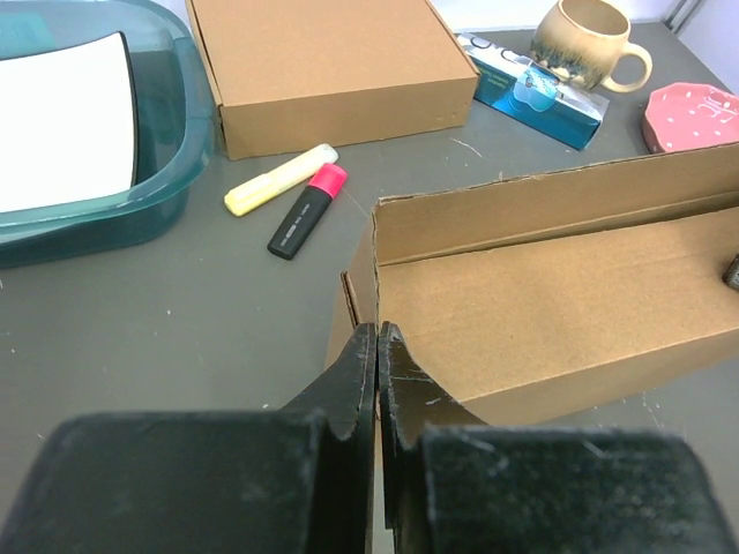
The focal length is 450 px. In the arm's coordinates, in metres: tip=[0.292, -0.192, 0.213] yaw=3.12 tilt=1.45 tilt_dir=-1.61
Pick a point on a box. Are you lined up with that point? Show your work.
Box: pixel (335, 72)
Going straight down, the gripper lands at: (378, 335)
Gap right in the picture ≈ -0.023 m
Gap up in the picture ≈ 0.329 m
Picture right, in the arm's axes = (cos(yaw), sin(yaw)) = (cos(3.12), sin(3.12)) = (-1.000, 0.022)
Picture up, in the arm's axes = (-sin(yaw), cos(yaw)) = (-0.022, -1.000)
Move = gap right * picture right + gap up * picture up = -0.023 * (-1.000, 0.022) + 0.329 * (-0.022, -1.000) = (0.016, -0.330) m
Goal = tip + move = (0.292, -0.192) + (0.016, -0.330) = (0.308, -0.522) m
Length of the move = sqrt(0.016^2 + (-0.330)^2) = 0.330 m
Lined up (within 0.02 m)? 0.330 >= 0.02, so no
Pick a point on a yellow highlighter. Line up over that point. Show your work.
Yellow highlighter: pixel (258, 191)
Going straight down, the gripper lands at: (378, 335)
Gap right in the picture ≈ -0.082 m
Gap up in the picture ≈ 0.215 m
Picture right, in the arm's axes = (cos(yaw), sin(yaw)) = (cos(3.12), sin(3.12)) = (-1.000, 0.022)
Picture up, in the arm's axes = (-sin(yaw), cos(yaw)) = (-0.022, -1.000)
Move = gap right * picture right + gap up * picture up = -0.082 * (-1.000, 0.022) + 0.215 * (-0.022, -1.000) = (0.077, -0.217) m
Goal = tip + move = (0.292, -0.192) + (0.077, -0.217) = (0.369, -0.409) m
Length of the move = sqrt(0.077^2 + (-0.217)^2) = 0.230 m
Lined up before the move (within 0.02 m)? 0.230 >= 0.02, so no
